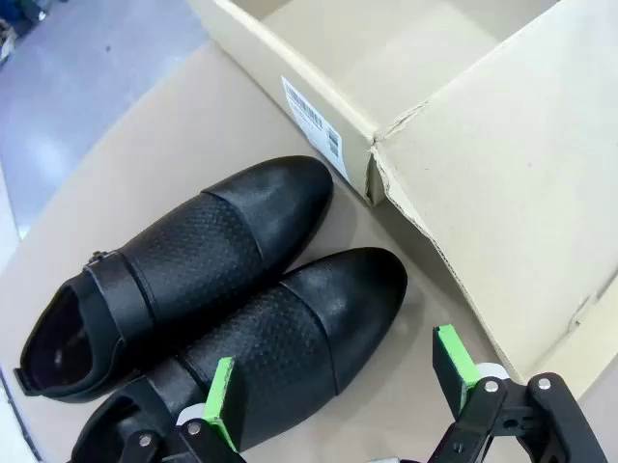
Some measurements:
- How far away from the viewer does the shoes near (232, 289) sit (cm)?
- Approximately 21.1 cm.
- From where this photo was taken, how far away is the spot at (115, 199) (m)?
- Approximately 0.290 m.
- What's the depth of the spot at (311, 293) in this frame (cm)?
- Approximately 21.2 cm.
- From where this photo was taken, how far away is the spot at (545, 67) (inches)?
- Approximately 5.5 in.
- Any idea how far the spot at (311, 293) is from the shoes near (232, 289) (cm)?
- Approximately 4.9 cm.
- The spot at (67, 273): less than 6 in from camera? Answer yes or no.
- No.
